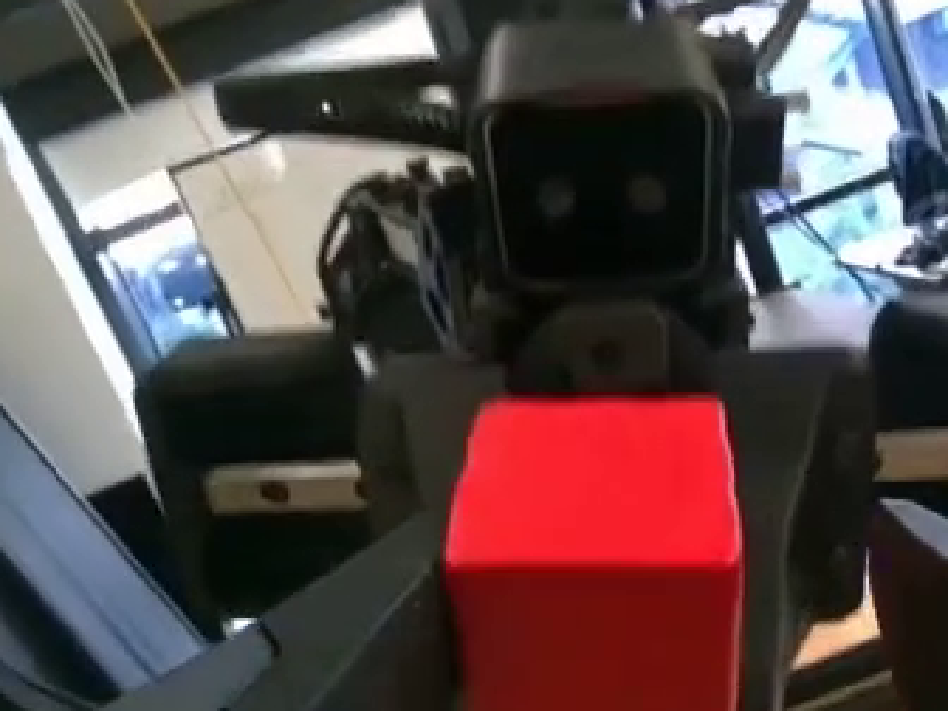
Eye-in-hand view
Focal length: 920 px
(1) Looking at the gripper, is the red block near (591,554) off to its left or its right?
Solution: left
